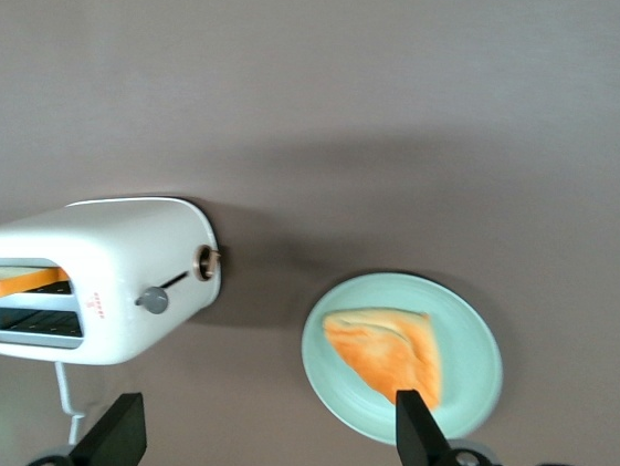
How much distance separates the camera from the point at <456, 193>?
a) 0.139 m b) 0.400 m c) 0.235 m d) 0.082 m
b
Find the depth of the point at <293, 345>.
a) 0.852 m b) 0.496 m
b
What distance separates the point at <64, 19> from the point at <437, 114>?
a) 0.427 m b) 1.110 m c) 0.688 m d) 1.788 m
a
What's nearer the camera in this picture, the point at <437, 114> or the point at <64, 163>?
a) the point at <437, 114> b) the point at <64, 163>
a
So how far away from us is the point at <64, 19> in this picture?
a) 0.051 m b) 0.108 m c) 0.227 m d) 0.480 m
d
